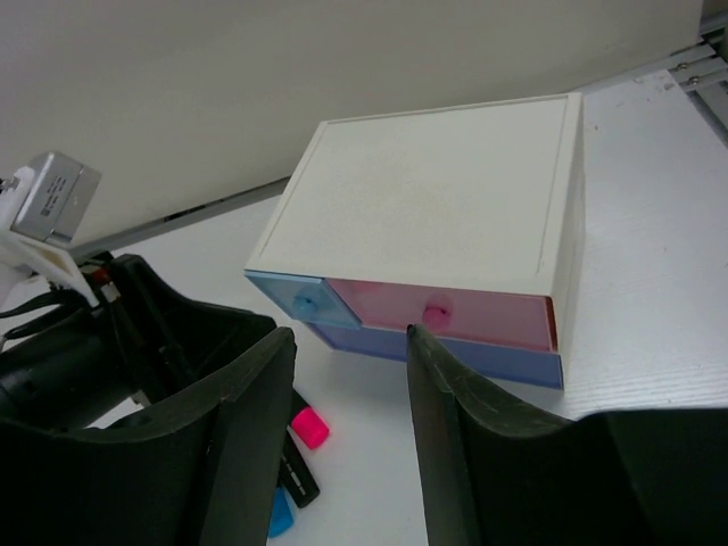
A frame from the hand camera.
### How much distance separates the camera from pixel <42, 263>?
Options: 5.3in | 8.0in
8.0in

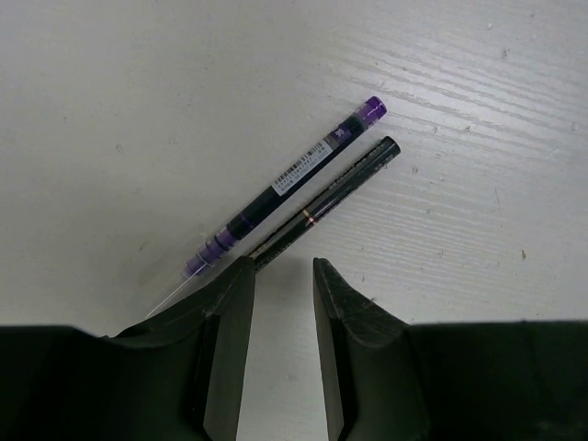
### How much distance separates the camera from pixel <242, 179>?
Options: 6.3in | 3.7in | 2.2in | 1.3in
6.3in

